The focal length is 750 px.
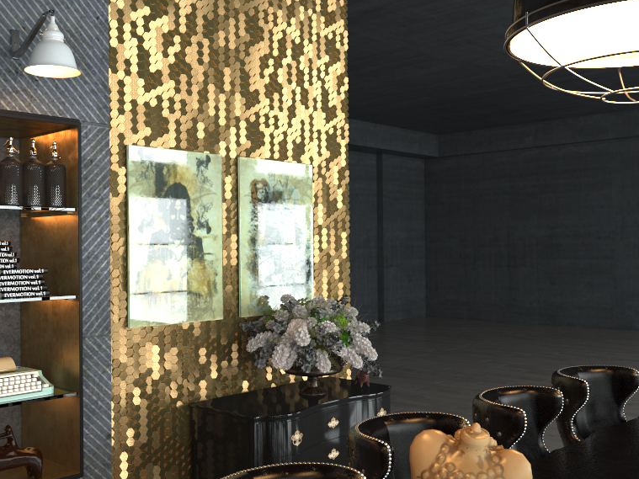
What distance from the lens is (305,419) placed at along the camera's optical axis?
4.43 m

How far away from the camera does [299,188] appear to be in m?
5.40

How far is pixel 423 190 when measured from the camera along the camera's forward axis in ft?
59.4

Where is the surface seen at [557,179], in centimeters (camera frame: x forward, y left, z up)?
(1587, -504, 126)

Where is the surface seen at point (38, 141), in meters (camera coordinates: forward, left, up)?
(4.07, 1.54, 0.54)

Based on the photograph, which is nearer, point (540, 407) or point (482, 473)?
point (482, 473)

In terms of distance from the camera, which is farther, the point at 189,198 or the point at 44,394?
the point at 189,198

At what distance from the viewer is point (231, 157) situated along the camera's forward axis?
16.3 feet

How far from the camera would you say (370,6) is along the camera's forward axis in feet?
26.9

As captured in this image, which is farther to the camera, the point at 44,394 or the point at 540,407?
the point at 44,394

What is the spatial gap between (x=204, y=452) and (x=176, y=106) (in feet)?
7.02

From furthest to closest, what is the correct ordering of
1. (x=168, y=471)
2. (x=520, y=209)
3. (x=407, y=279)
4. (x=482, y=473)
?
1. (x=407, y=279)
2. (x=520, y=209)
3. (x=168, y=471)
4. (x=482, y=473)

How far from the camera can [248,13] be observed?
16.7ft

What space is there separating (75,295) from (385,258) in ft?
44.2

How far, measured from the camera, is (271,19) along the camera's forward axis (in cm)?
526

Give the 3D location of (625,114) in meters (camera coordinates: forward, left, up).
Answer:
(14.74, -6.01, 2.44)

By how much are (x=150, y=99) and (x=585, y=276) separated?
12.8 meters

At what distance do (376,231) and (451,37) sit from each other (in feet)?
26.1

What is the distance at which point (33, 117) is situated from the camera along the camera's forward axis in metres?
3.61

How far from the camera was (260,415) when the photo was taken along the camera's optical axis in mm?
4283

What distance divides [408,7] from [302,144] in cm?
352

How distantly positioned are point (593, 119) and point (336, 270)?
441 inches

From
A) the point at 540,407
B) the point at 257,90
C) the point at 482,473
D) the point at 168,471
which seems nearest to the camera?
the point at 482,473
